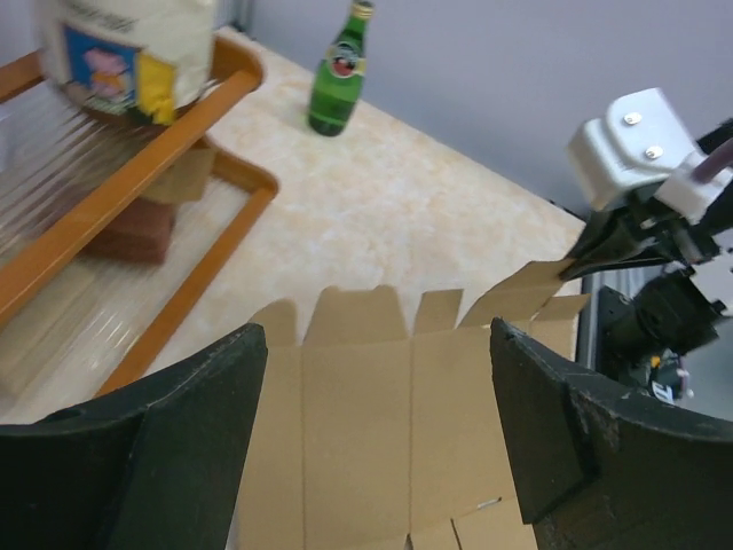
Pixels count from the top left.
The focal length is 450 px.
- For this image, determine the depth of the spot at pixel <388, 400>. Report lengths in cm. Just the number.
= 37.4
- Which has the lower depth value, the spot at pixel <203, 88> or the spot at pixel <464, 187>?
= spot at pixel <203, 88>
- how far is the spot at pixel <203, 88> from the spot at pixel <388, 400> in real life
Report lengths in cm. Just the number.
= 30.9
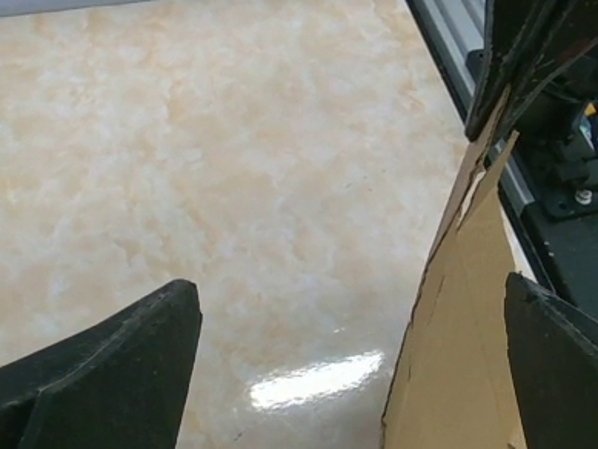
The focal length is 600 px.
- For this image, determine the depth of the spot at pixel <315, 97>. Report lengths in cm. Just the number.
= 55.5
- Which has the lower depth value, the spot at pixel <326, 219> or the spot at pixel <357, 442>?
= spot at pixel <357, 442>
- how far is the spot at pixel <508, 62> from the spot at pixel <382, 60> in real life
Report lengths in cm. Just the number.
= 41.8
